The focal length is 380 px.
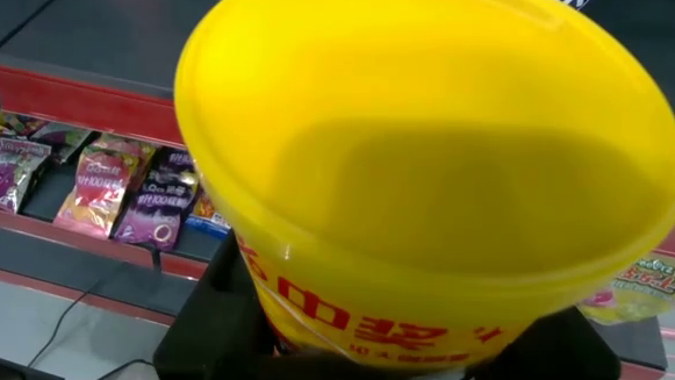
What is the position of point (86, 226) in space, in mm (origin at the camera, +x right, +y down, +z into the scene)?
(-460, 66, 691)

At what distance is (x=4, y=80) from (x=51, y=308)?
1029 millimetres

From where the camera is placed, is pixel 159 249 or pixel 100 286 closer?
pixel 159 249

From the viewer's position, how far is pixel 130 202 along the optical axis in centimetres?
70.9

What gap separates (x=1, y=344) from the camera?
1.039 m

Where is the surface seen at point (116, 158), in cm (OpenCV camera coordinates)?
(-42.2, -5.9, 72.2)

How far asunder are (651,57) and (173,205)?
70.7 cm

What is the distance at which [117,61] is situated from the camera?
1.077 feet

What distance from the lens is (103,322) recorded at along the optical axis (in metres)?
1.080

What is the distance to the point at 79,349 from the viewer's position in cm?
104.8

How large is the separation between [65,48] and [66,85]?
46 mm

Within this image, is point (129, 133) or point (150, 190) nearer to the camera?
point (129, 133)

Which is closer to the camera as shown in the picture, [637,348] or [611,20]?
[611,20]

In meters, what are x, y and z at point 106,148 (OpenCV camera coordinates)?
(-0.453, -0.081, 0.739)

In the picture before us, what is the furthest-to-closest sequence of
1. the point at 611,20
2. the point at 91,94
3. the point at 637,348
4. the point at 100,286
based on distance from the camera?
the point at 100,286, the point at 637,348, the point at 611,20, the point at 91,94

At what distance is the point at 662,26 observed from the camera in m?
0.408

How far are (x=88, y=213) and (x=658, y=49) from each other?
2.807 feet

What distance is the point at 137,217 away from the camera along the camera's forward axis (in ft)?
2.265

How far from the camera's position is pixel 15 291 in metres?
1.100

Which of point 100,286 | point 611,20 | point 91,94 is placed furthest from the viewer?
point 100,286

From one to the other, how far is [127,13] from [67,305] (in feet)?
3.463

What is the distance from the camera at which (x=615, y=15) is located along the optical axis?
41.1cm

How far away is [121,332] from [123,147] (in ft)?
2.038
